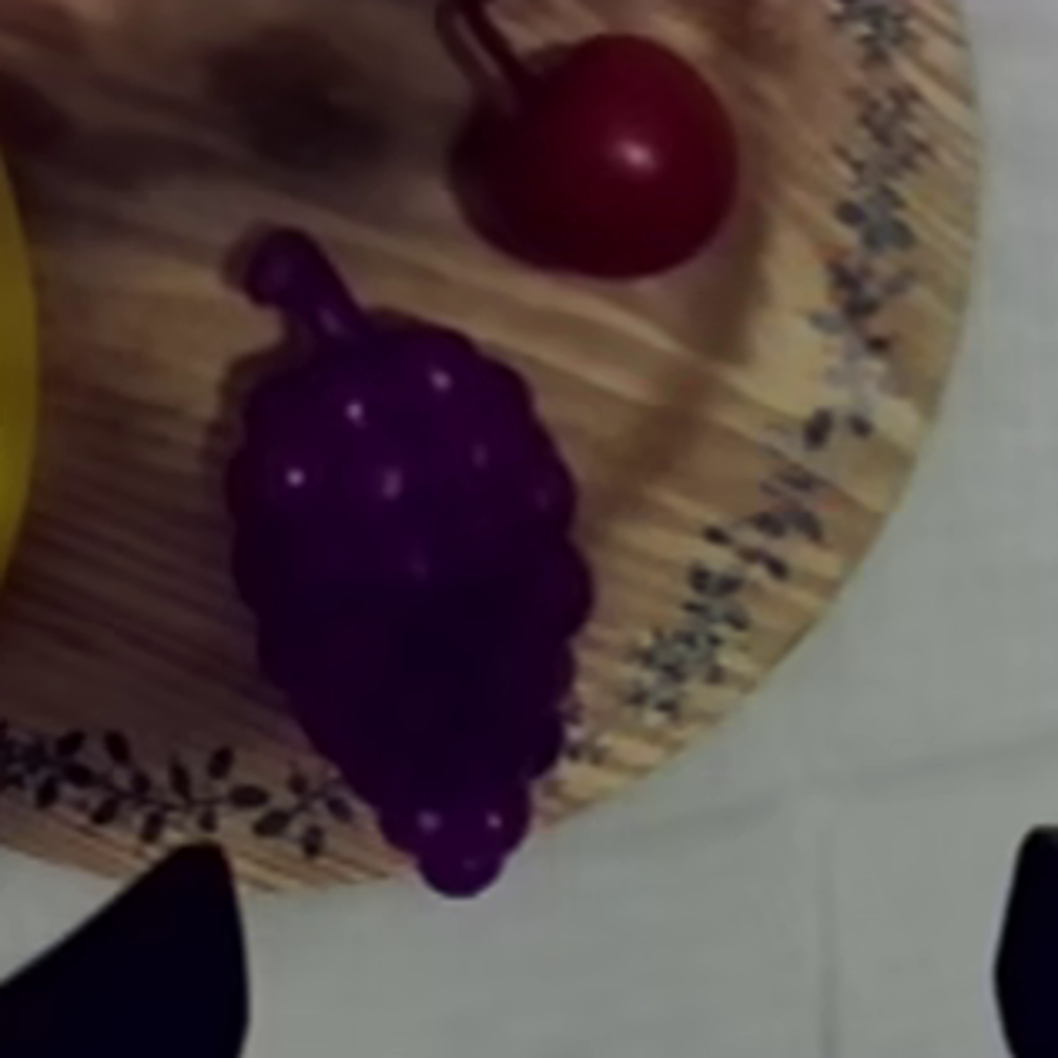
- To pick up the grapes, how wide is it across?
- 6.7cm.
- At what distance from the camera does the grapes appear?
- 23.6cm.
